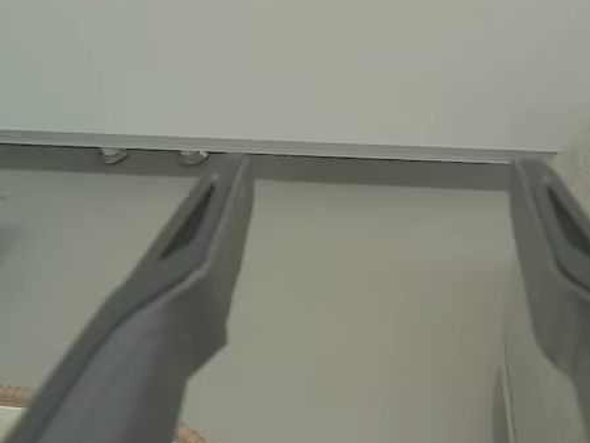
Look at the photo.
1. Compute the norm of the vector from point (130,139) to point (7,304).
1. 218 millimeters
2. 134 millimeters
1.
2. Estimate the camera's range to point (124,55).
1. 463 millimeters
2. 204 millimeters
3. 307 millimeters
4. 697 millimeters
4.
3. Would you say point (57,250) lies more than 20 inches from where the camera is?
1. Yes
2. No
1.
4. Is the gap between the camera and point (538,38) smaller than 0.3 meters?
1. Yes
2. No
2.
